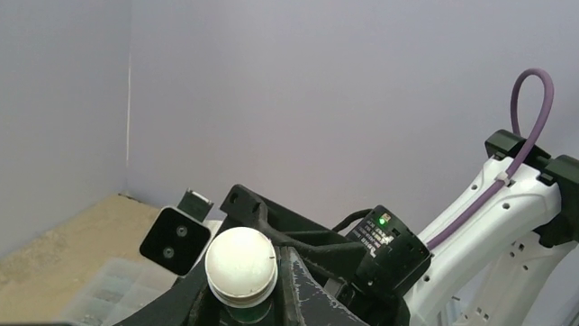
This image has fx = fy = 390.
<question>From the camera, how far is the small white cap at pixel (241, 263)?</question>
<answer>10.2cm from the camera.</answer>
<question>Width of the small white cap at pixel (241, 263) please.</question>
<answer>The small white cap at pixel (241, 263): about 1.9cm.</answer>
